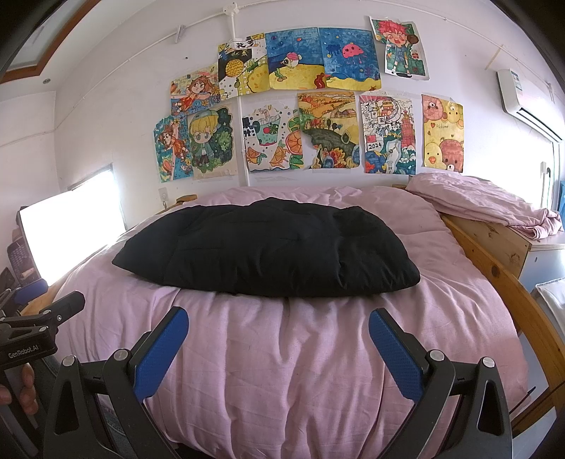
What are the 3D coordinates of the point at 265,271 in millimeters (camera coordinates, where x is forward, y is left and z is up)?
(289, 19, -37)

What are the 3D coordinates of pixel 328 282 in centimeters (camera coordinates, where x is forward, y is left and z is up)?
(27.0, -6.3, -4.8)

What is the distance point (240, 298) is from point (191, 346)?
0.105 m

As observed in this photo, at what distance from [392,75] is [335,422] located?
1161 mm

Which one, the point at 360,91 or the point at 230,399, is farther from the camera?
the point at 360,91

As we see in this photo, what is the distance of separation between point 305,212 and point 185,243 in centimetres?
21.4

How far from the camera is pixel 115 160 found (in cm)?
108.6

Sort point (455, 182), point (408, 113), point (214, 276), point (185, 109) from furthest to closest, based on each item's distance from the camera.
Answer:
1. point (185, 109)
2. point (408, 113)
3. point (455, 182)
4. point (214, 276)

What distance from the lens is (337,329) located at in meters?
0.252

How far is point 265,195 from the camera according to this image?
0.829 m

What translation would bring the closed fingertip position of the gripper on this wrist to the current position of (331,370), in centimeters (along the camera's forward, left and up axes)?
(7.6, -5.6, -10.2)

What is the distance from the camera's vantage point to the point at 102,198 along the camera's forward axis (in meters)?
1.169

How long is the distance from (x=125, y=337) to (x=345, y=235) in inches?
15.62

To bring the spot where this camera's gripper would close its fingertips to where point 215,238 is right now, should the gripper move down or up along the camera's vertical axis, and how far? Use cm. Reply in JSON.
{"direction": "up", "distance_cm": 4.5}

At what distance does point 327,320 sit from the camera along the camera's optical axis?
265 millimetres

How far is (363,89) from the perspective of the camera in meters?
0.713

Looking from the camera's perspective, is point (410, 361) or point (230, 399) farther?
point (230, 399)

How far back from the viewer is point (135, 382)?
0.169 ft

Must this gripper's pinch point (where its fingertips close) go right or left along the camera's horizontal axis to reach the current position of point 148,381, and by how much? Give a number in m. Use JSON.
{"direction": "left", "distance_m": 0.052}

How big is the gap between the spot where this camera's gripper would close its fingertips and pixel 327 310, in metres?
0.177

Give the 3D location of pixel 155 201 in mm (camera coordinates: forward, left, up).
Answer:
(1166, 766, 269)

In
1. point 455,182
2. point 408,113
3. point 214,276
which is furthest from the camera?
point 408,113

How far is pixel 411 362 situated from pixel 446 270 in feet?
1.214

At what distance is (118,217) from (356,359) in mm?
1724

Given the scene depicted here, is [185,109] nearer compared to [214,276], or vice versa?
[214,276]

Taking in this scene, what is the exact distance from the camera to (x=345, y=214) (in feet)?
1.318

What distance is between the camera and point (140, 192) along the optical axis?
116.2cm
